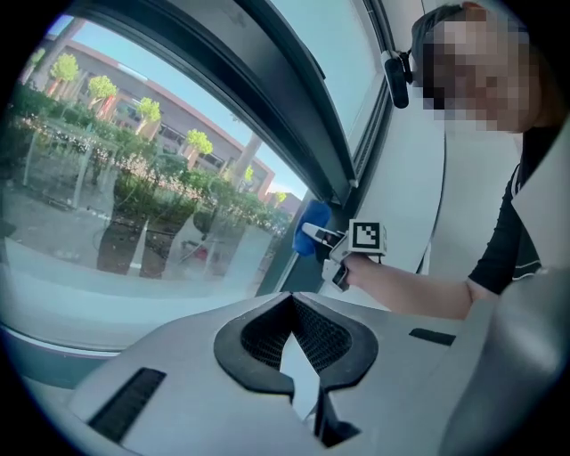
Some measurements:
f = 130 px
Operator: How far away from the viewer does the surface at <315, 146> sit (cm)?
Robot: 23.2 cm
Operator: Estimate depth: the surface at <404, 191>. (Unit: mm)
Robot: 398 mm
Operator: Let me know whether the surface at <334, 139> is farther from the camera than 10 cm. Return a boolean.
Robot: true
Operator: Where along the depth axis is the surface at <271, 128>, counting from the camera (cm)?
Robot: 20.6 cm
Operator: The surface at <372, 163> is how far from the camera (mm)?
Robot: 444 mm
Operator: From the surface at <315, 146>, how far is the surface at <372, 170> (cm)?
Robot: 34.8 cm
